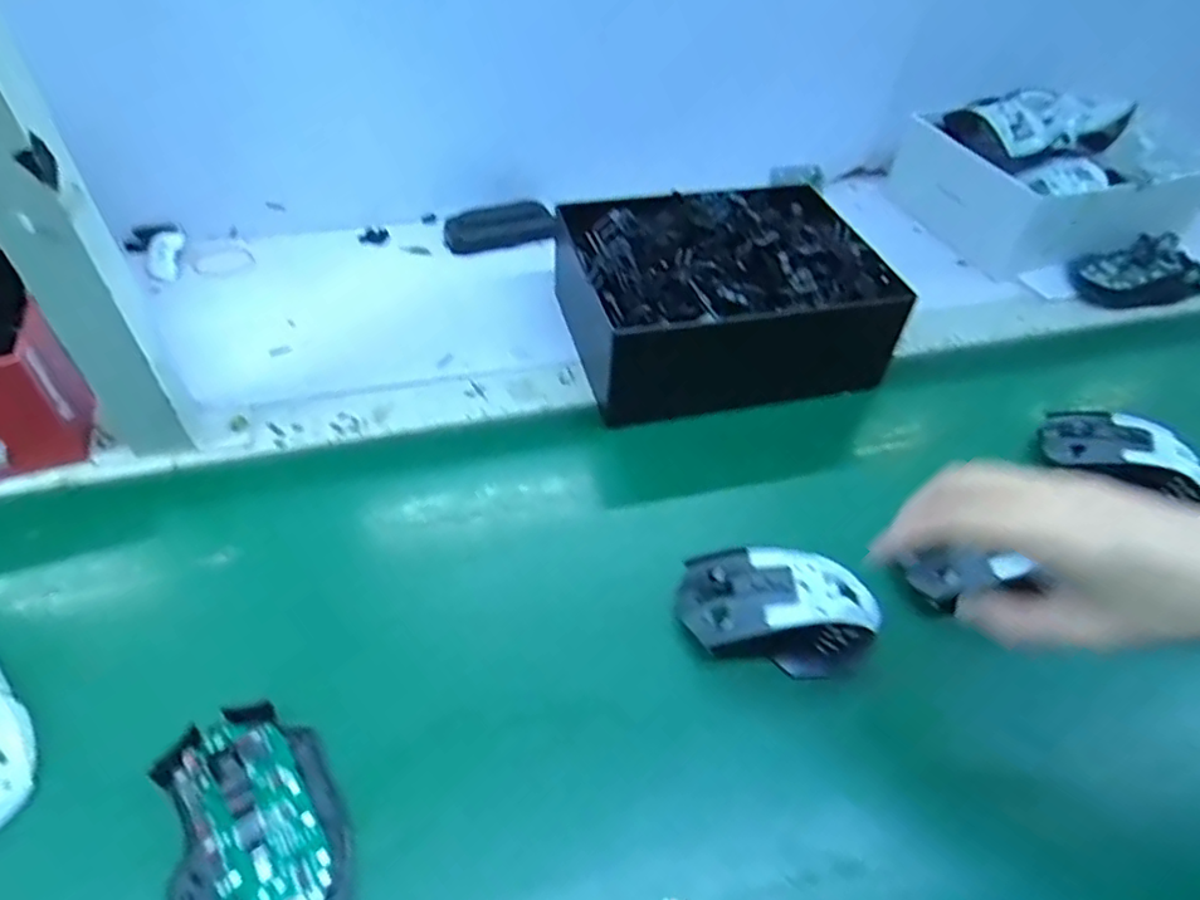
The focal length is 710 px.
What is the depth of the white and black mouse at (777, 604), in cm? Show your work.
Opposite edges: (680, 582), (875, 635)
True size: about 11.6 cm
Apparent size = sqrt((875 - 680)^2 + (635 - 582)^2) = 202 px
Depth = focal length * true size / apparent size = 710 * 11.6 / 202 = 40.8 cm
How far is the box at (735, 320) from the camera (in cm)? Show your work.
Opposite edges: (566, 325), (915, 293)
True size: about 27.6 cm
Apparent size = sqrt((915 - 566)^2 + (325 - 293)^2) = 350 px
Depth = focal length * true size / apparent size = 710 * 27.6 / 350 = 56.0 cm
